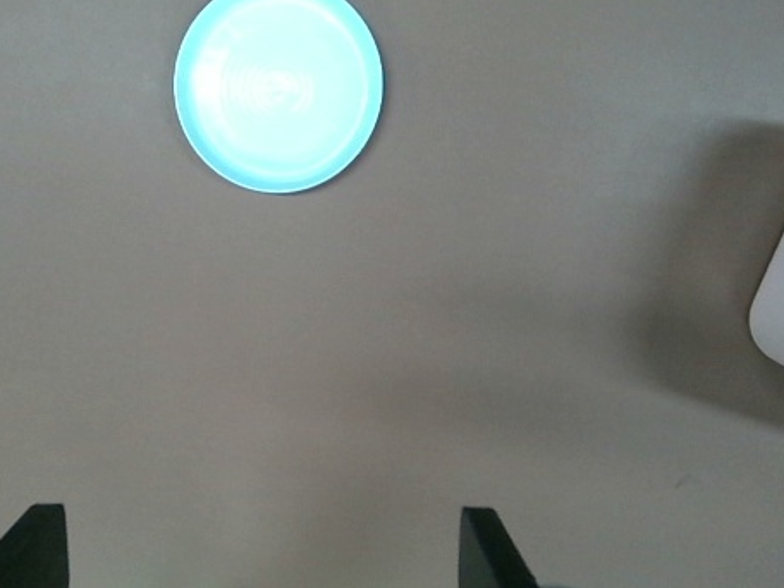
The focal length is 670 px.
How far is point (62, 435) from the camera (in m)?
0.686
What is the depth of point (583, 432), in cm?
64.2
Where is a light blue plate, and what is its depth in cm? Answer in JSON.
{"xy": [277, 78], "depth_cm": 59.5}
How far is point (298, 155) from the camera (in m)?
0.608
